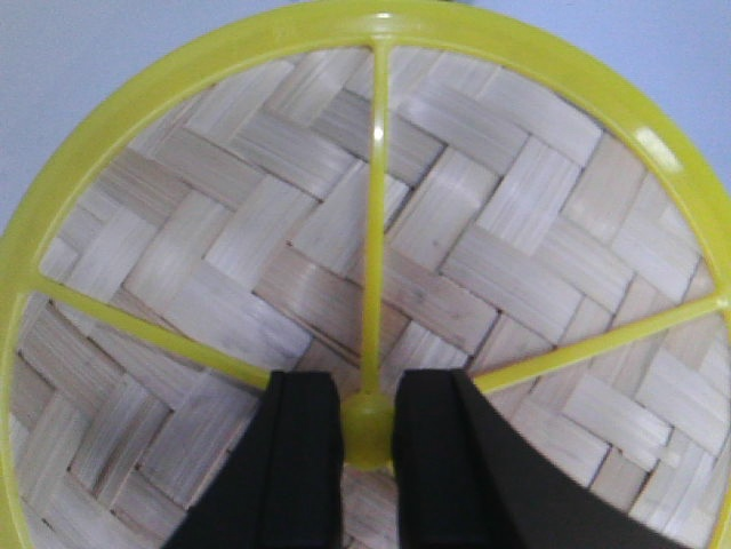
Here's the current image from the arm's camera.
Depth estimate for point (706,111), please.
Its depth is about 0.409 m.
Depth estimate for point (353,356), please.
Its depth is about 0.127 m.
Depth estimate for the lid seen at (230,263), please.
Its depth is about 0.133 m.
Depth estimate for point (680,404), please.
Its depth is about 0.133 m.
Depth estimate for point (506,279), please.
Its depth is about 0.132 m.
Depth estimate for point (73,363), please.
Its depth is about 0.132 m.
